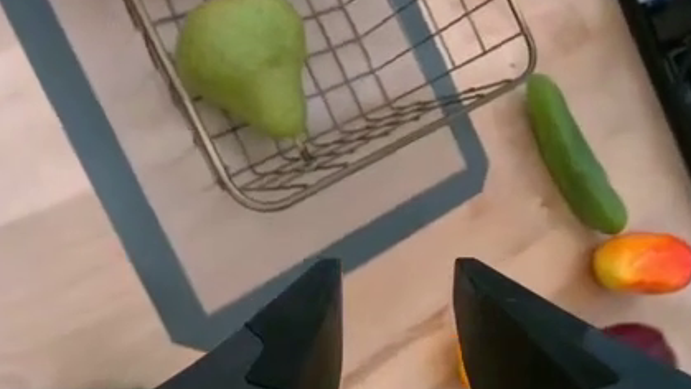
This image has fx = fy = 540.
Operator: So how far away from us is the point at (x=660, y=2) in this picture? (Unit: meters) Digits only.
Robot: 0.572
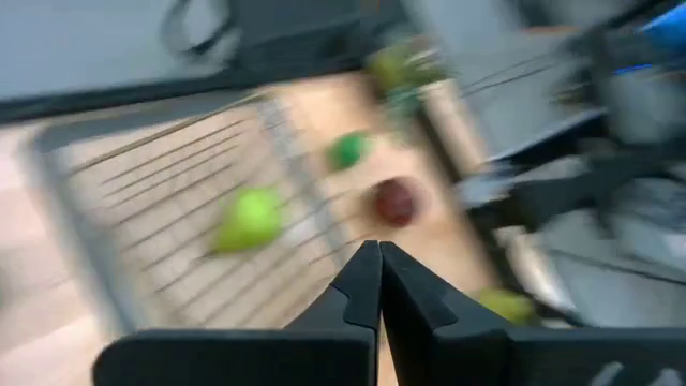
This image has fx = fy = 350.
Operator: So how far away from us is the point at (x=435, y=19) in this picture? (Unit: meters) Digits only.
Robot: 2.496
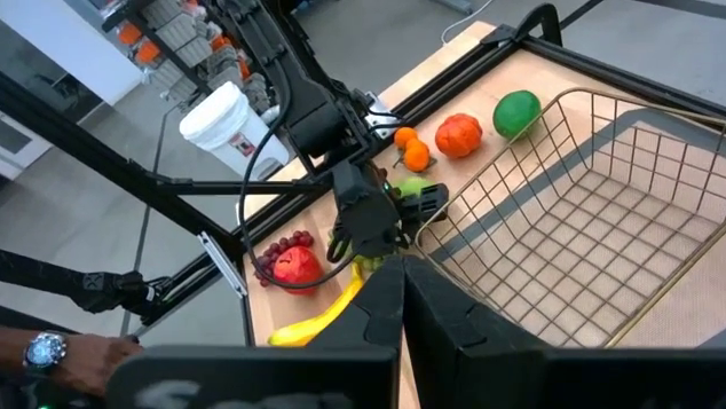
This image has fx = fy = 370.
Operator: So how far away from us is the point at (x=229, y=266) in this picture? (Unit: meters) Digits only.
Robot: 0.737
